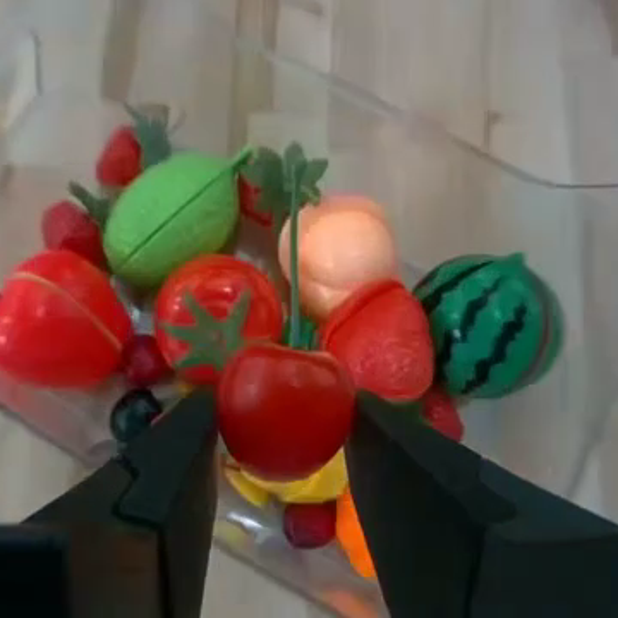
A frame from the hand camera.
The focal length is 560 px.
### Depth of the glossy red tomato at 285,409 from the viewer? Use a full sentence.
In this image, the depth of the glossy red tomato at 285,409 is roughly 9.2 centimeters.

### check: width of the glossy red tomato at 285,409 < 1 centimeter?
No

